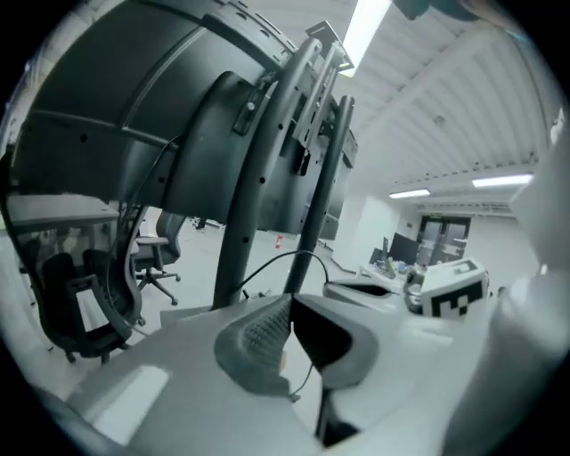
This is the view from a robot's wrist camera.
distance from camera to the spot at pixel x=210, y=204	22.4 centimetres
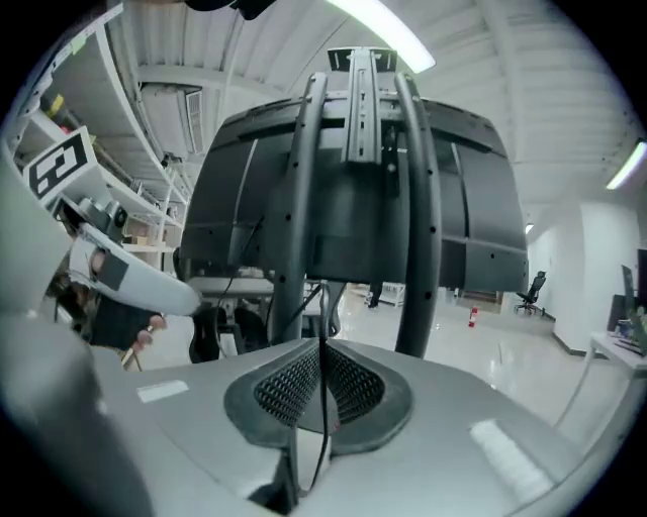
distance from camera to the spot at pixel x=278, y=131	30.7 centimetres
